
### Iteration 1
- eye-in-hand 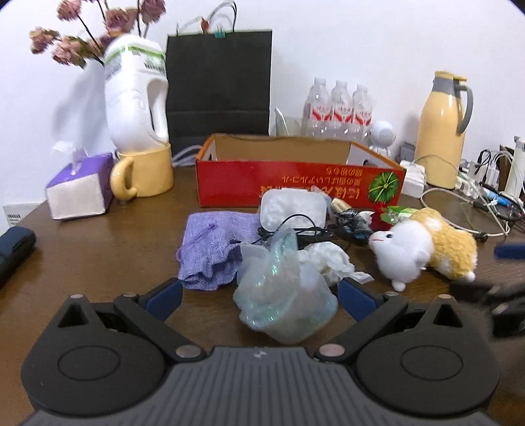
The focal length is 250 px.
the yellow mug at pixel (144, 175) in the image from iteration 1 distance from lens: 36.4 cm.
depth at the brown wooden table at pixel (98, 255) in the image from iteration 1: 23.9 cm.

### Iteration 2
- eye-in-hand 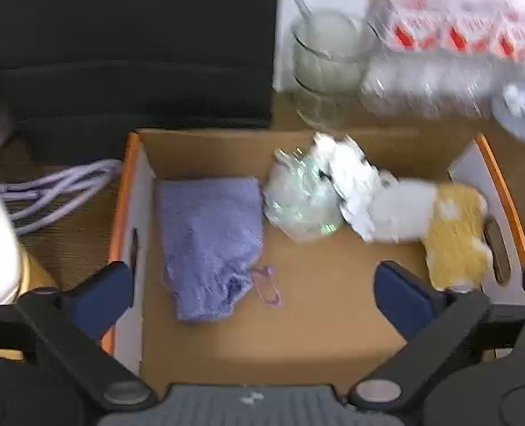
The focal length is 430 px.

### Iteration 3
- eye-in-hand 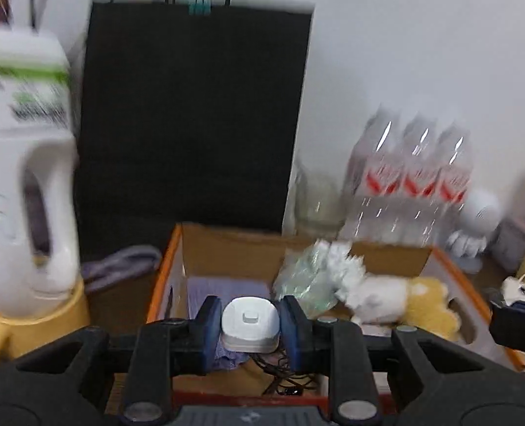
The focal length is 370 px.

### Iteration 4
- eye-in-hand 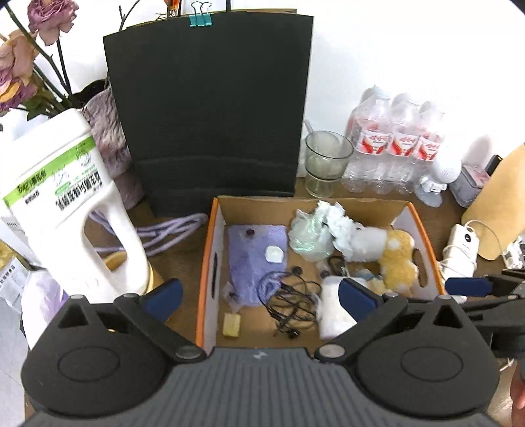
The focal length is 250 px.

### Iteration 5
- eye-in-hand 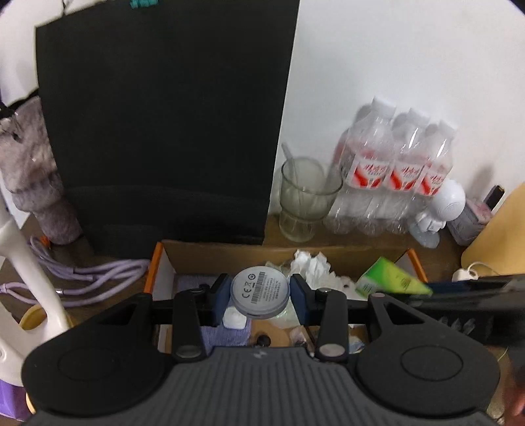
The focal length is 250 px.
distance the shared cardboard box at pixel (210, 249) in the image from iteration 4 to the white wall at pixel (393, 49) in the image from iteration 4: 41.9 cm.
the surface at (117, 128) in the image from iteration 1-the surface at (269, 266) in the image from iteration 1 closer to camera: The surface at (269, 266) in the image from iteration 1.
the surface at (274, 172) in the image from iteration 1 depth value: 33.6 cm.
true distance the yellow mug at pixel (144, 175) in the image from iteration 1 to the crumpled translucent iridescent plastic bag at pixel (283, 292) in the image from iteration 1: 31.6 cm.
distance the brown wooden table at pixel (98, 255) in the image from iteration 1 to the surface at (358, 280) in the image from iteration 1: 28.3 cm.
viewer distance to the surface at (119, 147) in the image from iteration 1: 33.9 cm.
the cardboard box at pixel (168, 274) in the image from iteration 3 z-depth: 33.0 cm.
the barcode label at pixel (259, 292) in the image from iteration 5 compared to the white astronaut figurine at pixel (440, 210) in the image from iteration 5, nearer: The barcode label.
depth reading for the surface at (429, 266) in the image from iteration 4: 30.5 cm.
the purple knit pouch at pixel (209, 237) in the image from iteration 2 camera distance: 37.0 cm.
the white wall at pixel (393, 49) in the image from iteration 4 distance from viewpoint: 27.9 cm.
